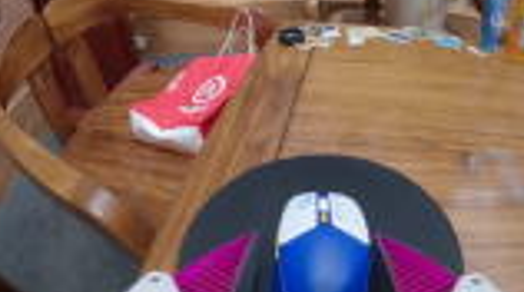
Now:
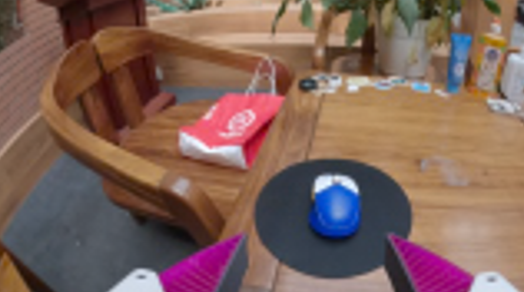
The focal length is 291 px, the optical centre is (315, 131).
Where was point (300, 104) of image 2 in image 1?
[277, 64]
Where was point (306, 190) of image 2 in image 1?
[271, 222]
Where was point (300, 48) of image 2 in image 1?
[292, 2]
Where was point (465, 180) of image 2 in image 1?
out of view
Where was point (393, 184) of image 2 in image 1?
[428, 204]
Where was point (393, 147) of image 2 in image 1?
[422, 132]
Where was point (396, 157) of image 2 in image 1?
[429, 150]
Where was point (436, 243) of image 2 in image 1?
out of view
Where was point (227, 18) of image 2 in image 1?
out of view
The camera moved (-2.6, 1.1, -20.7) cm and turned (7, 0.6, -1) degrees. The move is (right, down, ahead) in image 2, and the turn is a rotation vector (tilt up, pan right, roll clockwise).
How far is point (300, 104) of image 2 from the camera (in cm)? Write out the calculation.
Match in image 1: (277, 64)
Lens distortion: small
Corrected for the turn = (277, 64) rotated by (-7, -0.6, 1) degrees = (276, 100)
Parallax in x = 276 - 300 = -24 px
Pixels from centre = 276 - 315 = -39 px
Depth = (focal length * move right - pixels from centre * move ahead) / parallax = (291 * (-2.6) - (-39) * (-20.7)) / (-24) = (-756.6 - 807.3) / (-24) = -1563.9 / (-24) = 65.2 cm
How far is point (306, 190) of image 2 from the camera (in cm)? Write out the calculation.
Match in image 1: (271, 222)
Lens distortion: small
Corrected for the turn = (271, 222) rotated by (-7, -0.6, 1) degrees = (264, 262)
Parallax in y = 262 - 190 = 72 px
Pixels from centre = 262 - 131 = 131 px
Depth = (focal length * move down - pixels from centre * move ahead) / parallax = (291 * 1.1 - 131 * (-20.7)) / 72 = (320.1 - (-2711.7)) / 72 = 3031.8 / 72 = 42.1 cm
